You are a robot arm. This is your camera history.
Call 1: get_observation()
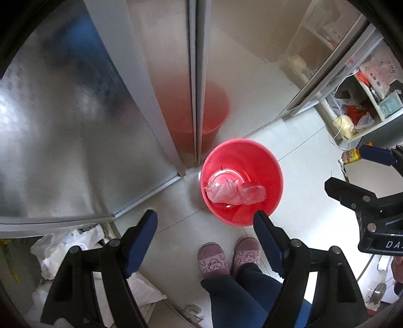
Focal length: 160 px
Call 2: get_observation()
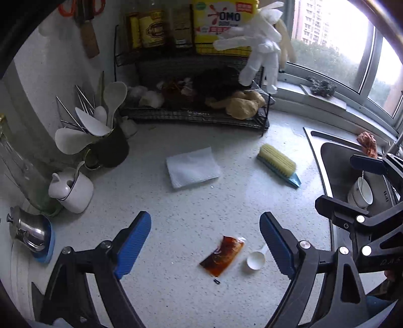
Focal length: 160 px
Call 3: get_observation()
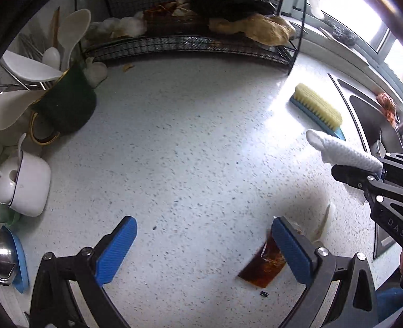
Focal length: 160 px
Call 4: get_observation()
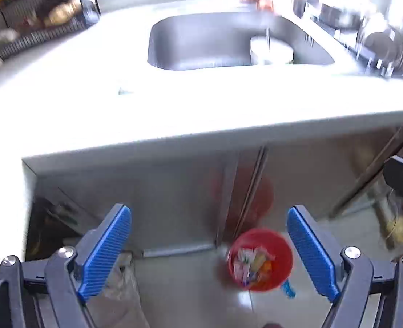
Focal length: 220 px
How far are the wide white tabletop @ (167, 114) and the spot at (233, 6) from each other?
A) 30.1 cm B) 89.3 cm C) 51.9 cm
C
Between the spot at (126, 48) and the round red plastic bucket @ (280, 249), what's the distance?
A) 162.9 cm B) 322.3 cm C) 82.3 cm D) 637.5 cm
C
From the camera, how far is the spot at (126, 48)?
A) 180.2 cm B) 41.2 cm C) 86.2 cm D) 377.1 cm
B
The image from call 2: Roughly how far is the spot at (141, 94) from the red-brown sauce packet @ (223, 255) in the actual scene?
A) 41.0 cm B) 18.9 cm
A
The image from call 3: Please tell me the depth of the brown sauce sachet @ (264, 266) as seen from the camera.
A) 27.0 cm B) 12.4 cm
B
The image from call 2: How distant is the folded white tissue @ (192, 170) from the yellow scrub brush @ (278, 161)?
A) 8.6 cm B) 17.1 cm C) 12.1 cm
B
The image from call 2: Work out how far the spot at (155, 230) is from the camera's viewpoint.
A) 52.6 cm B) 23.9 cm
B
